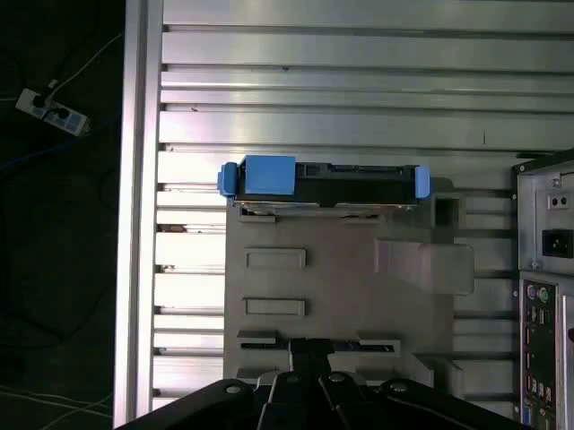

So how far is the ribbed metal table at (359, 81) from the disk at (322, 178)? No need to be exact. About 204 mm, straight-line.
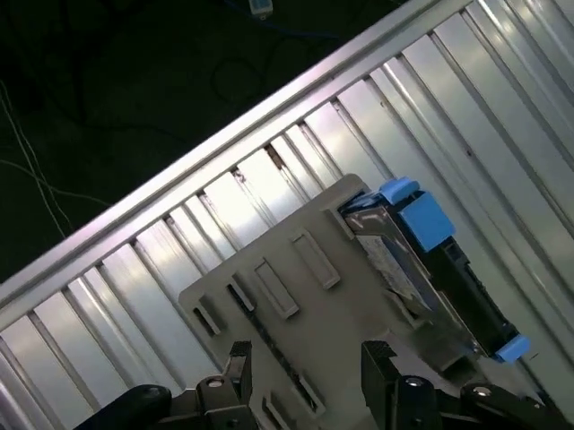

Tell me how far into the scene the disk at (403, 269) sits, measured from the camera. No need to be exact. That's 230 mm.
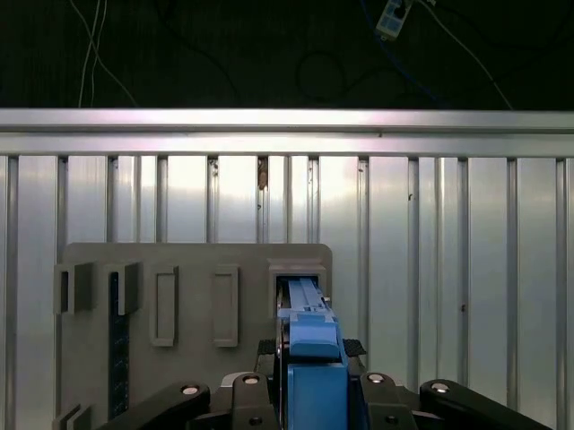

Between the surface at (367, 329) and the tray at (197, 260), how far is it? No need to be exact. Roughly 143 mm.
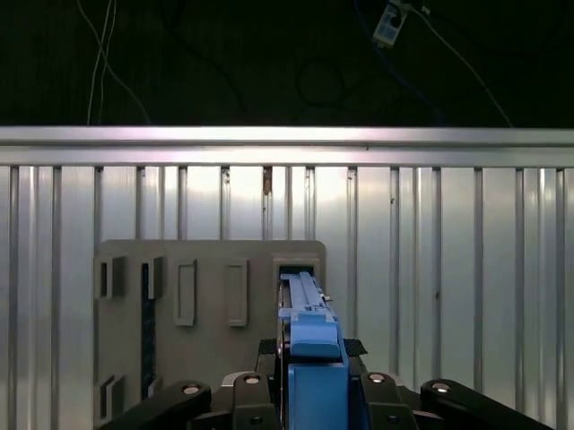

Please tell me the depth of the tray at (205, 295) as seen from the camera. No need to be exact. It's about 323 mm away.
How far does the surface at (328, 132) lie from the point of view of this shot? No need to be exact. Roughly 334 mm from the viewpoint.
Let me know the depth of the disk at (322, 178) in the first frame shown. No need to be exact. Around 192 mm.
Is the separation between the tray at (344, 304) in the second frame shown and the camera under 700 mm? Yes
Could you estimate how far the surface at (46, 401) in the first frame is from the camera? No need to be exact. 1139 mm or so.
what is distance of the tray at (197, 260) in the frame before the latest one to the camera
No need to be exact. I'd say 272 mm.
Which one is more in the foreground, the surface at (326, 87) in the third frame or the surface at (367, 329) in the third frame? The closer one is the surface at (367, 329) in the third frame.
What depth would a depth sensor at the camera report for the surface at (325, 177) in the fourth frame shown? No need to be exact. Depth: 335 mm.
